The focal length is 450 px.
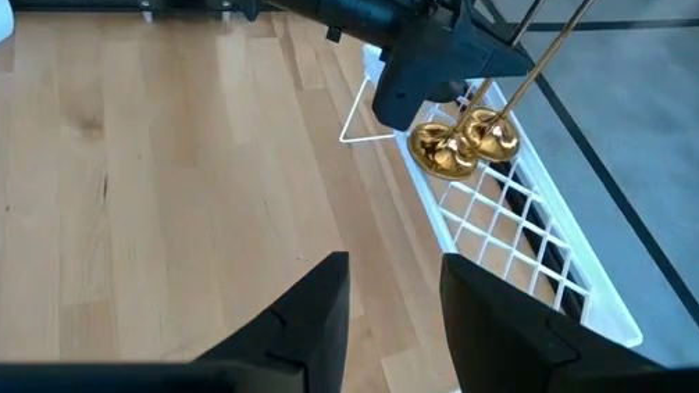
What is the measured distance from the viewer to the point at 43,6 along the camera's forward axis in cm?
58.9

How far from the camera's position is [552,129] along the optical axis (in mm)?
1991

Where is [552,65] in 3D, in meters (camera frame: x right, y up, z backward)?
(1.023, 0.658, -2.244)

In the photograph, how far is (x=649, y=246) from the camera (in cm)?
175.0

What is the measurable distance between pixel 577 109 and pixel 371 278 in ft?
6.504

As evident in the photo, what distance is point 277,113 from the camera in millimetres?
595

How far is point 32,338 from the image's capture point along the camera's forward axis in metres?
0.402

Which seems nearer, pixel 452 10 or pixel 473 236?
pixel 452 10

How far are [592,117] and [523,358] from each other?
235.7cm

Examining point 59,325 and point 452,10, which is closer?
point 452,10

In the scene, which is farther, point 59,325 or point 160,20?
point 160,20

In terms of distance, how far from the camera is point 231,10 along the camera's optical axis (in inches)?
26.01

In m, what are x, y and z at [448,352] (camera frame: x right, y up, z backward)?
(0.105, -0.166, -0.478)

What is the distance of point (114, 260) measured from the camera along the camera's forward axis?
45.2 cm

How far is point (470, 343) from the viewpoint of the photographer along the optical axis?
0.283ft

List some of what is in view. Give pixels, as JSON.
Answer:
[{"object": "white wire rack", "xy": [525, 239]}]

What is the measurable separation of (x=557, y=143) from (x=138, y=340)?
6.305ft

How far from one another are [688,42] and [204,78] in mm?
3151
